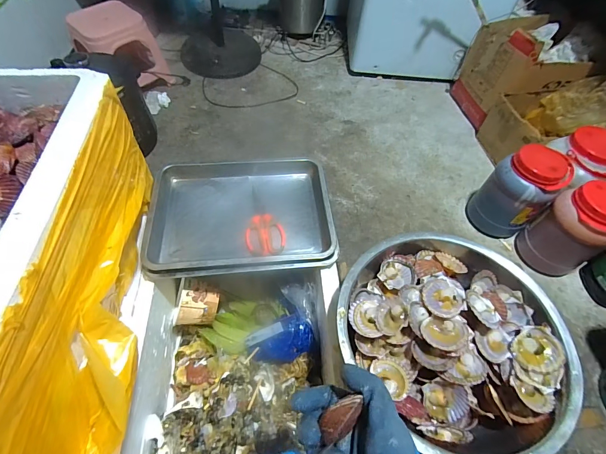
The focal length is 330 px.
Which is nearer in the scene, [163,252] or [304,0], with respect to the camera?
[163,252]

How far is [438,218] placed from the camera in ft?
3.744

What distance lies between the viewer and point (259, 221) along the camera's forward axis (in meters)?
0.726

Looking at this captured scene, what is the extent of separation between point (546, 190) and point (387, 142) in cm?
61.0

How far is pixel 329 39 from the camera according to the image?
180.9 cm

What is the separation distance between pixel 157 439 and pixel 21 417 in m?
0.327

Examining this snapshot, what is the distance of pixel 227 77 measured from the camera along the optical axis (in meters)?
1.535

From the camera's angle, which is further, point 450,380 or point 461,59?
point 461,59

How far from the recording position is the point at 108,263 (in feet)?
1.624

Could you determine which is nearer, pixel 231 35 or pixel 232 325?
pixel 232 325

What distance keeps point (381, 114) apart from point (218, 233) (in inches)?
41.37

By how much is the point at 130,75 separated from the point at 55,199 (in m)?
0.804

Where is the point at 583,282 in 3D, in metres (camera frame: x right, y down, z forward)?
(0.860, 0.171, 1.021)

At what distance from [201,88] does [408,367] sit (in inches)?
55.57

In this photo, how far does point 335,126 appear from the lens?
4.586 feet

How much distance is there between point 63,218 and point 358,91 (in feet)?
4.722

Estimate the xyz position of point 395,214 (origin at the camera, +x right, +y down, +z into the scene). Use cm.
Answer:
(31.6, -4.4, 114.5)

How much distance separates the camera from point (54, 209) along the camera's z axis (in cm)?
39.4

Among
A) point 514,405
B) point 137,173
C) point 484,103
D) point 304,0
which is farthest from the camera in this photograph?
point 304,0

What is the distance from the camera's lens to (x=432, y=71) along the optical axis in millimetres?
1598

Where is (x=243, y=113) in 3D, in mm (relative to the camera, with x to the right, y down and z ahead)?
(-254, -485, 1424)

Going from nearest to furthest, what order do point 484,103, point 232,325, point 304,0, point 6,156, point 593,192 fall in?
point 6,156, point 232,325, point 593,192, point 484,103, point 304,0

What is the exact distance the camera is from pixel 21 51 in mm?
1218
